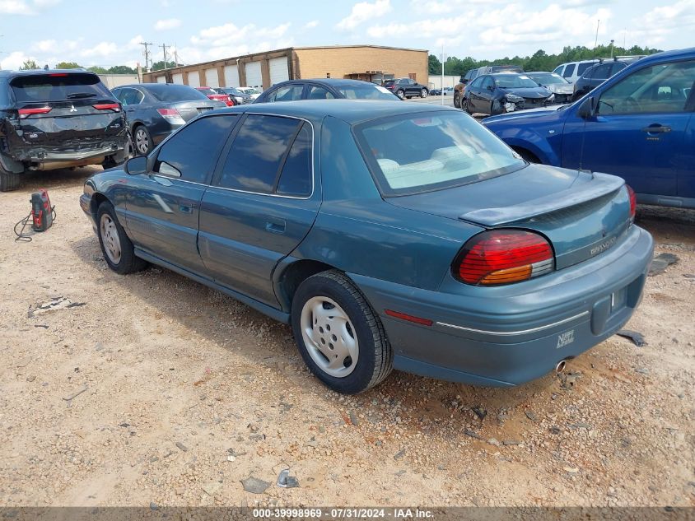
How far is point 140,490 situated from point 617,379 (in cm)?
256

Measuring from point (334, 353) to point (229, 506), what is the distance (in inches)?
39.2

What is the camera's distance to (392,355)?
2.98 meters

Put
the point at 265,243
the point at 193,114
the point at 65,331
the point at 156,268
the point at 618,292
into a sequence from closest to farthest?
1. the point at 618,292
2. the point at 265,243
3. the point at 65,331
4. the point at 156,268
5. the point at 193,114

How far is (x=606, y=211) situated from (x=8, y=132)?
348 inches

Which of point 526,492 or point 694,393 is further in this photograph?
point 694,393

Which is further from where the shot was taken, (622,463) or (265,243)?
(265,243)

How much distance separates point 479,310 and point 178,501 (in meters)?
1.55

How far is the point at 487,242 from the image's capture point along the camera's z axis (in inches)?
98.7

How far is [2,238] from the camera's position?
6927 mm

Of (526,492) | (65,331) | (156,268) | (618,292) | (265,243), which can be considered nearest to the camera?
(526,492)

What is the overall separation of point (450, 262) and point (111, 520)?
1.81m

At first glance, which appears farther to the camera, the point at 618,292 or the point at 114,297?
the point at 114,297

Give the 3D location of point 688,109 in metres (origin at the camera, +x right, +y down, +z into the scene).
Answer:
(3.15, -1.40, 5.35)

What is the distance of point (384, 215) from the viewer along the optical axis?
2.84m

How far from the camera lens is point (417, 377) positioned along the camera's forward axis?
340cm

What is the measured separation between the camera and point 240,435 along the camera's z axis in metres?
2.95

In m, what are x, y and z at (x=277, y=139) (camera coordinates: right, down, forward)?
(-0.43, -0.74, 3.55)

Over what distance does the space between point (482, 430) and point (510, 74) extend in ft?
53.1

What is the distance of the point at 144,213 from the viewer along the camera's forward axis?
4.60 m

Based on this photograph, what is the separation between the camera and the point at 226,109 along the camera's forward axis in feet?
13.6

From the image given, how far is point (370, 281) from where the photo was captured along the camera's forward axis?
2.84 m

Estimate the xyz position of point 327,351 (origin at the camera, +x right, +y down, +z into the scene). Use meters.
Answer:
(-0.11, 0.51, 3.24)
